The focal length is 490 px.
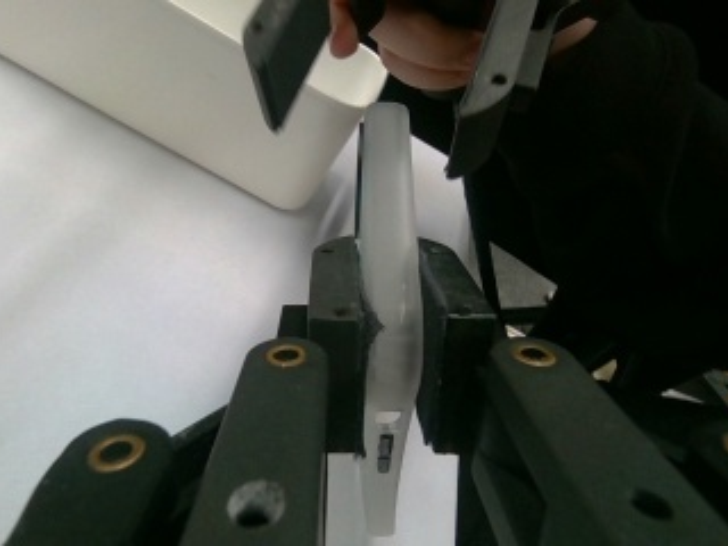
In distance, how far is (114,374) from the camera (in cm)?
20.9

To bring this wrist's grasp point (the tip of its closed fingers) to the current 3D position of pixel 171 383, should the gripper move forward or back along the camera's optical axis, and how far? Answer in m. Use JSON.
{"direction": "forward", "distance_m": 0.106}

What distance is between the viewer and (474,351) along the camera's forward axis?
3.14 inches

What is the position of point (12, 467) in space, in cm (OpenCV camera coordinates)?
(-12.8, 7.1, 16.9)

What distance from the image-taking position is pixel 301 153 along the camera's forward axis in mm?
294

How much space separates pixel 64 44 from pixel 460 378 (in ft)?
1.02

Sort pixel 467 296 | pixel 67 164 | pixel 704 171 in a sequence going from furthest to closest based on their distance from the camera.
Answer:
pixel 704 171
pixel 67 164
pixel 467 296

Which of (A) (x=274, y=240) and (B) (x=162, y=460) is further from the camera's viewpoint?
(A) (x=274, y=240)

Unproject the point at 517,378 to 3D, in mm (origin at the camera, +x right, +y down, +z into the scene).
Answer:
(21, 14, 69)

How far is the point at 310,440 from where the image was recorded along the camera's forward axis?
0.06 m

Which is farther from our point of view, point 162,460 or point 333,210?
point 333,210

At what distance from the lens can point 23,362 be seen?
19.2 cm

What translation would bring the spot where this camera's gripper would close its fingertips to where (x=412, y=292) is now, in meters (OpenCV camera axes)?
(0.007, -0.003, -0.022)

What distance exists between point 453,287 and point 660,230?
0.28m

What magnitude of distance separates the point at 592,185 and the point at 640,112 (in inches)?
1.82

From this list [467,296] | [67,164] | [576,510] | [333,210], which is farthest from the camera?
[333,210]

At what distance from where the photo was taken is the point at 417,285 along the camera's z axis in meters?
0.09

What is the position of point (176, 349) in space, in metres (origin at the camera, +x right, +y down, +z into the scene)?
(-0.090, 0.037, 0.231)

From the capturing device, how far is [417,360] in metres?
0.09

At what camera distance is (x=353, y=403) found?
8.1 cm

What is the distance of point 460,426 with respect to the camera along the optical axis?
0.08m

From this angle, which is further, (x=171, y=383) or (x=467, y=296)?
(x=171, y=383)

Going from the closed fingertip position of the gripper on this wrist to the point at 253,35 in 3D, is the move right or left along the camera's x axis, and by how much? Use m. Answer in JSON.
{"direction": "left", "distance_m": 0.026}

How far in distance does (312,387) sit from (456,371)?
2.7cm

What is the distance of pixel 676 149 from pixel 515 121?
89mm

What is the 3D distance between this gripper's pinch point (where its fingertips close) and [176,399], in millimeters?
143
